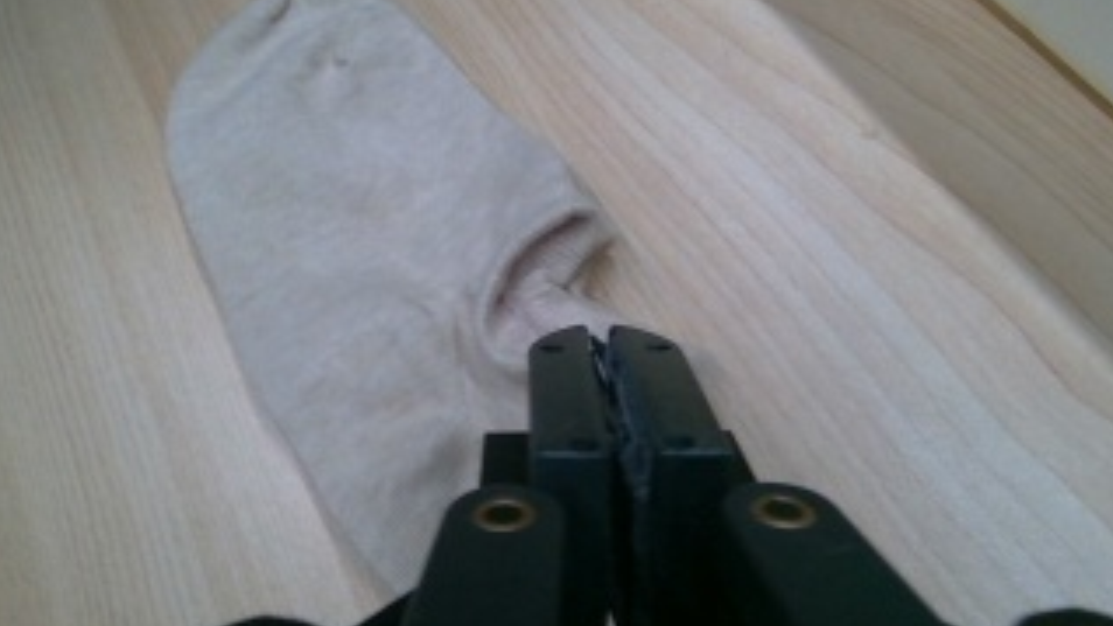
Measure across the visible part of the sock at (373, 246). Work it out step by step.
Physical size ≈ 8.9 cm
Opposite edges: (248, 379), (501, 112)
Apparent size = √((501 - 248)² + (379 - 112)²) = 368 px
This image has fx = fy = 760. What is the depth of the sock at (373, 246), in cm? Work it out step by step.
Depth = focal length · physical size / apparent size = 760 · 8.9 / 368 = 18.4 cm
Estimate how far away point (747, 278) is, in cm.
16.9
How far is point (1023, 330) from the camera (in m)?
0.156
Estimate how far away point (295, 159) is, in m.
0.195
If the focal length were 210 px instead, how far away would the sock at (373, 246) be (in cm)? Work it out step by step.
Depth = focal length · physical size / apparent size = 210 · 8.9 / 368 = 5.1 cm
